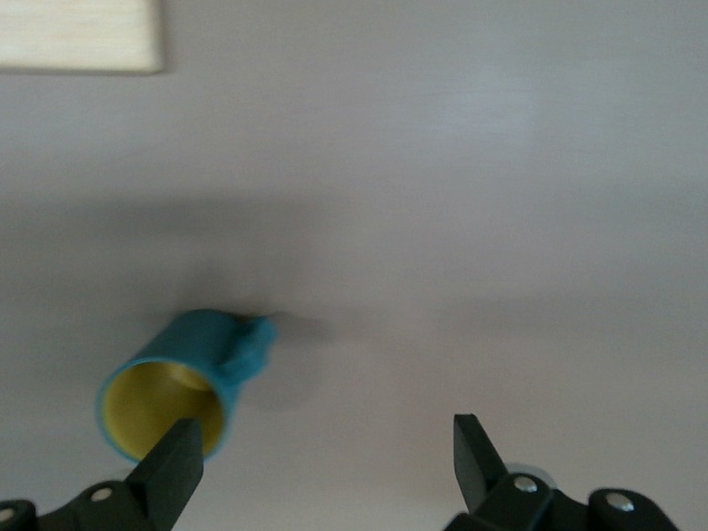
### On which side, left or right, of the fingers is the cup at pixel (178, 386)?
left

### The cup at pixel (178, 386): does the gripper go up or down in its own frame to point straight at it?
down

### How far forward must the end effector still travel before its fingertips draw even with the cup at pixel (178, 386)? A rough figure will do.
approximately 0.16 meters

